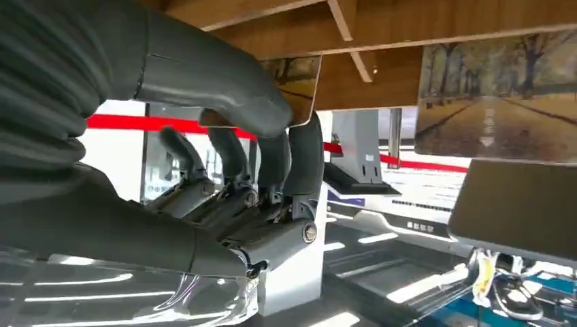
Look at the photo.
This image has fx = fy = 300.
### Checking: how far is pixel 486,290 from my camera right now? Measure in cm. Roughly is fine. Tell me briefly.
Looking through the camera, pixel 486,290 is about 175 cm away.

